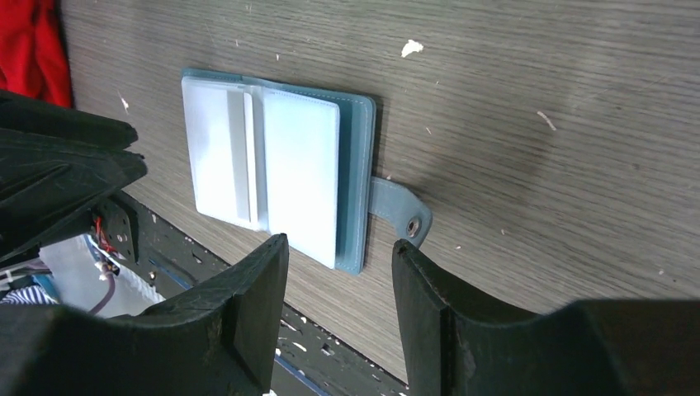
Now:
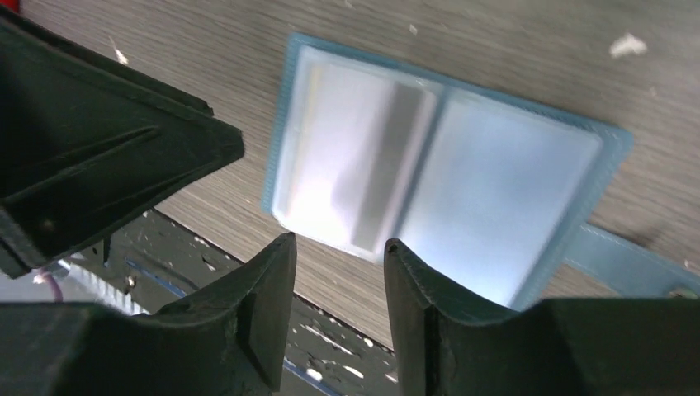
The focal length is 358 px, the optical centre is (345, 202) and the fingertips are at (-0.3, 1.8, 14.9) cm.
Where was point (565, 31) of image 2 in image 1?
[369, 43]
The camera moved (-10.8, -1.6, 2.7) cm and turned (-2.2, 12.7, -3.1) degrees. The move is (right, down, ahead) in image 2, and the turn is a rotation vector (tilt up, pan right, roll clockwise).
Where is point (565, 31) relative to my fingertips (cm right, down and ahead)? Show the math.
In image 1: (369, 43)
Lens distortion: small
Corrected for the turn = (369, 43) rotated by (2.2, -12.7, 3.1) degrees = (298, 24)
Shift in x = 298 - 565 = -267 px
Pixels from centre = 298 - 345 = -47 px
Depth = (focal length * move right - pixels from centre * move ahead) / shift = (358 * (-10.8) - (-47) * 2.7) / (-267) = (-3866.4 - (-126.9)) / (-267) = -3739.5 / (-267) = 14.0 cm
Right of the camera = (x - centre x) * depth / focal length = (565 - 345) * 14.0 / 358 = 8.6 cm
Down from the camera = (y - centre y) * depth / focal length = (31 - 202) * 14.0 / 358 = -6.7 cm
Offset = (right, down, depth) - fingertips = (8.6, -6.7, 14.0) - (-0.3, 1.8, 14.9) = (8.9, -8.5, -0.9) cm
Between the fingers? no
